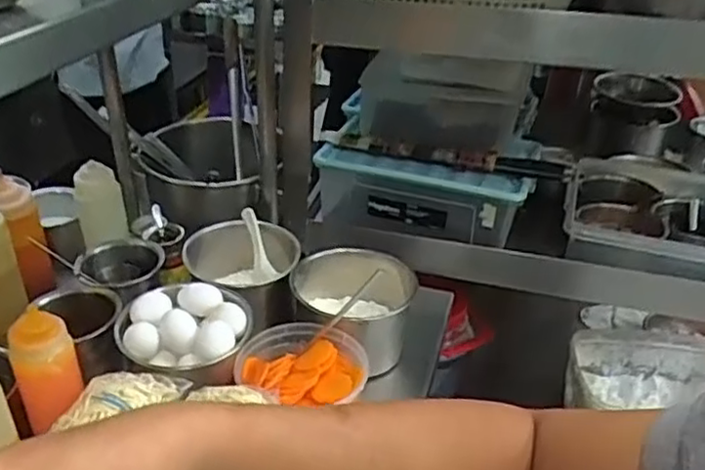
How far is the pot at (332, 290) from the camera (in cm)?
86.0
